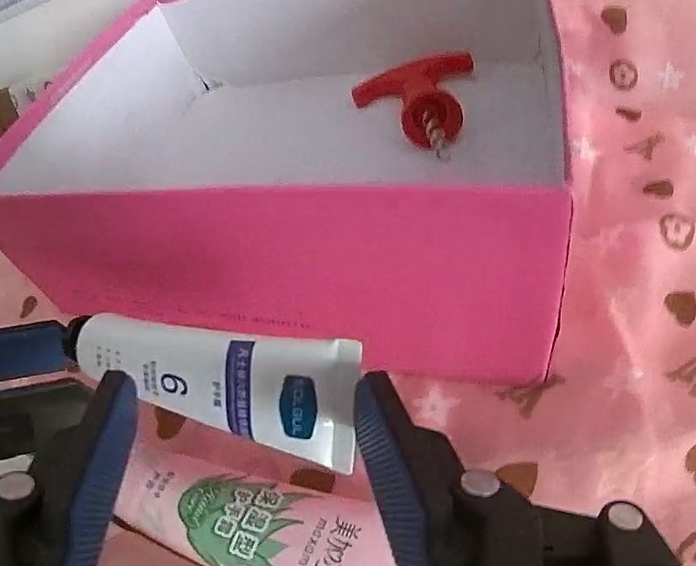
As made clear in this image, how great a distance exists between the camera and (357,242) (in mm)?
155

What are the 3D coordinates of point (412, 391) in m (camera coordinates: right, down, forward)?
(0.027, 0.044, 0.211)

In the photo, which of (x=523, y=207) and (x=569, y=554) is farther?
(x=523, y=207)

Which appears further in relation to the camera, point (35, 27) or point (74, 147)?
point (35, 27)

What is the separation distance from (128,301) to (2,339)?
100 millimetres

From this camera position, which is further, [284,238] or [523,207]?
[284,238]

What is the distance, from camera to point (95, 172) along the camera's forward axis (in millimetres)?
321

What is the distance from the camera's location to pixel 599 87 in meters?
0.302

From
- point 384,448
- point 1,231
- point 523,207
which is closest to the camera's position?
point 384,448

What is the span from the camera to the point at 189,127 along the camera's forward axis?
385mm

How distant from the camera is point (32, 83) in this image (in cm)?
48.2

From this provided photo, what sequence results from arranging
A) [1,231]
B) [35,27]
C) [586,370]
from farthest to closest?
[35,27] → [1,231] → [586,370]

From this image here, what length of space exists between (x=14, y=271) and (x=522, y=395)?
35.1 cm

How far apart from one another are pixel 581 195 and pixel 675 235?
0.058 m

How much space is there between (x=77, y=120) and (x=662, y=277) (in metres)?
0.350

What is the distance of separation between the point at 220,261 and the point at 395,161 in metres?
0.146

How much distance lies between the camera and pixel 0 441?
0.347 feet

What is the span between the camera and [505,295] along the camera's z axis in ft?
0.512

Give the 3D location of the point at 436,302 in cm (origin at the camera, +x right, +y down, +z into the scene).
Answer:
(2.9, 0.6, 16.9)

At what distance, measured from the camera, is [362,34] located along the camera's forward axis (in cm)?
34.1

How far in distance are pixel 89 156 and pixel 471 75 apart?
0.870 feet

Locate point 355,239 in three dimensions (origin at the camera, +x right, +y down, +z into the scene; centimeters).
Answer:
(0.2, -1.3, 15.5)

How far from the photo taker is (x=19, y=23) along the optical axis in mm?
450
